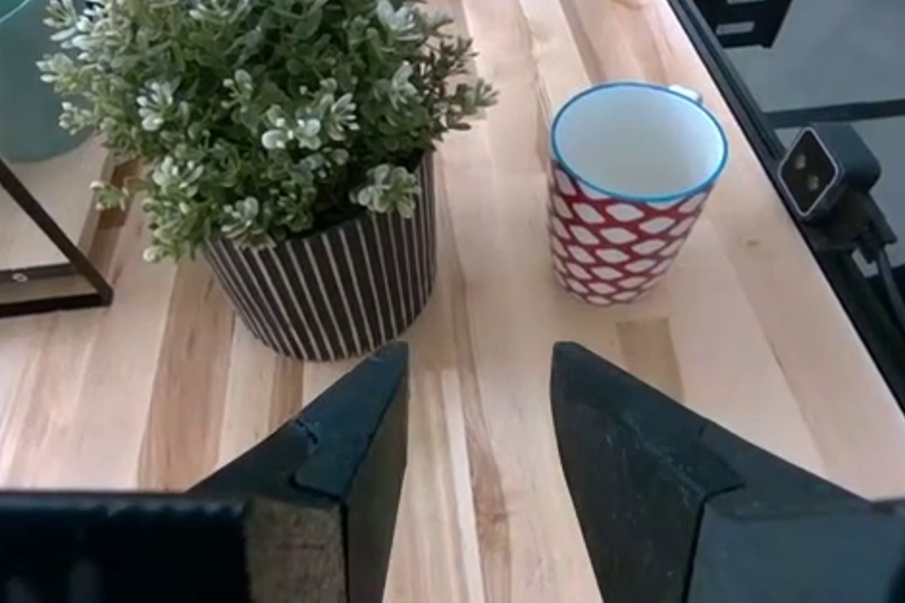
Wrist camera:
Dragging a cursor across the photo from the right edge to the left edge, which would it pass first, the potted plant or the red-and-white patterned mug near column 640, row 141?
the red-and-white patterned mug
Would a gripper nudging the potted plant straight to the image's vertical midline push it left or right?
right
If the red-and-white patterned mug slid straight toward the gripper, which way would it move across this image, right or left?
left
Flicking between left and right images of a stereo camera here, which would appear to jump less: the potted plant or the red-and-white patterned mug?
the red-and-white patterned mug
Of the statements the potted plant is nearer or the red-and-white patterned mug is nearer, regarding closeness to the lens, which one holds?
the potted plant is nearer
